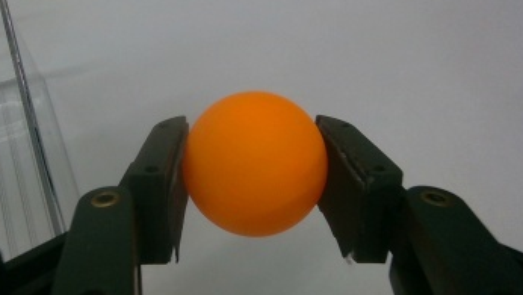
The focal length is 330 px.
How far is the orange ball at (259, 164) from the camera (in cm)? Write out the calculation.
Actual span ≈ 3.4 cm
Edges: (183, 164), (327, 164)
Span in pixels = 327 - 183 = 144 px
Depth = focal length × actual span / span in pixels = 330 × 3.4 / 144 = 7.8 cm
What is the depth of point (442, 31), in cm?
30.7
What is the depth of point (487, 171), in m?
0.23
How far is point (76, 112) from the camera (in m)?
0.22
